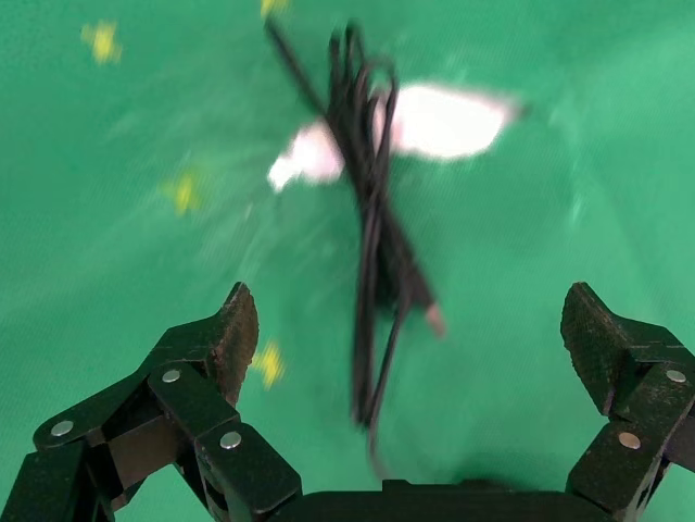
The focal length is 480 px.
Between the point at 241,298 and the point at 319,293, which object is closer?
the point at 241,298

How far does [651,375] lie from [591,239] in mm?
116

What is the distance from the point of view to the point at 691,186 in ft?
0.65

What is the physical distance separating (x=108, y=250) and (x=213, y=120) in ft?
0.21

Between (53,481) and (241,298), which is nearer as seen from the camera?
(53,481)

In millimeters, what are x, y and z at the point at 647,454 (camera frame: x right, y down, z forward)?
(49, 31, 73)

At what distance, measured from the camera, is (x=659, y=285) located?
197 millimetres

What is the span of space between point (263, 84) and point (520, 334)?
0.484 ft

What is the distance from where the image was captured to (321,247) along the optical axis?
0.19 meters

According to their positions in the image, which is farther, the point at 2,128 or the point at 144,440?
the point at 2,128

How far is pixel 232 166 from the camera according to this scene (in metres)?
0.19

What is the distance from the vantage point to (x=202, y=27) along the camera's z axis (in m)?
0.19

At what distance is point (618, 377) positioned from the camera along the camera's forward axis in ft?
0.36

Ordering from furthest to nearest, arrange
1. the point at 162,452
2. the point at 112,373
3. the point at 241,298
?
the point at 112,373, the point at 241,298, the point at 162,452

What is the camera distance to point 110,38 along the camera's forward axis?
19.2 cm

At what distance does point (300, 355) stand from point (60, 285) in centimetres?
9.7

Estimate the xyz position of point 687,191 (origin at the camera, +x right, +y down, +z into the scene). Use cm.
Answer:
(15.0, -3.0, 19.8)

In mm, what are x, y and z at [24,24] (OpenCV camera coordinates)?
(-125, -91, 191)

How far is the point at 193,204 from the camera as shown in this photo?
192mm

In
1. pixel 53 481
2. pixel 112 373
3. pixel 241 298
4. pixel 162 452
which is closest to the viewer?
pixel 53 481

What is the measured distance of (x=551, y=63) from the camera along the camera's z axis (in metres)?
0.20

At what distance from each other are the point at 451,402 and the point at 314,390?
57mm

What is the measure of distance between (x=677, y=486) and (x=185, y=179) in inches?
9.65
